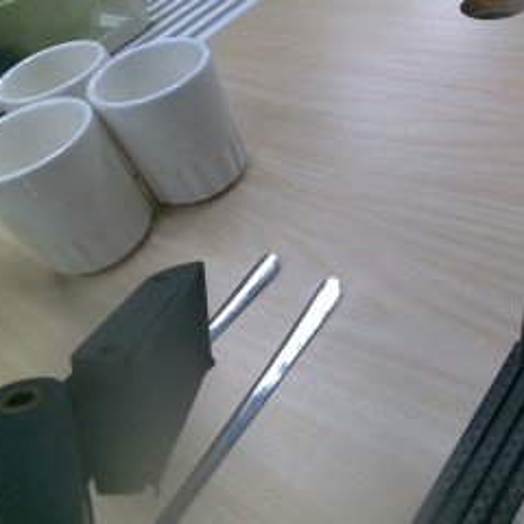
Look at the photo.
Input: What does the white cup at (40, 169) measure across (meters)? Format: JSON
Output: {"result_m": 0.057}
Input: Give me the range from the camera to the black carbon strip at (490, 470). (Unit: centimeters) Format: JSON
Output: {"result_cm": 14.8}
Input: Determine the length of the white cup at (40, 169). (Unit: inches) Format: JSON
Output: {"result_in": 3.4}
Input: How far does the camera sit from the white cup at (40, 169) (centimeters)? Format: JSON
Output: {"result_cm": 19.5}
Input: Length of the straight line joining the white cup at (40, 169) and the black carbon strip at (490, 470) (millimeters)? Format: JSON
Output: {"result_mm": 204}
